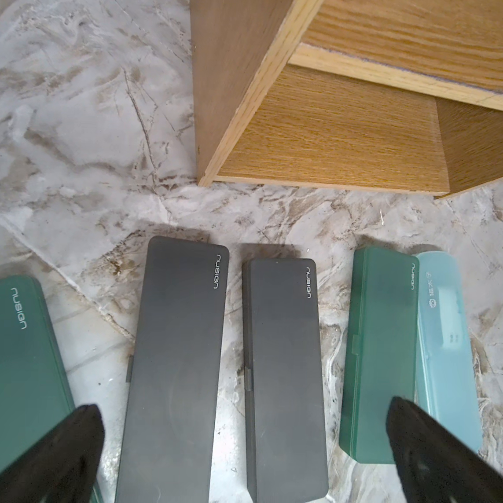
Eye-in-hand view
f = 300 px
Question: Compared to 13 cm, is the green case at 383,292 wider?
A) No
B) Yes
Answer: A)

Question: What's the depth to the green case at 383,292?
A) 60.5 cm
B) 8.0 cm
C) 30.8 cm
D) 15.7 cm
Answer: C)

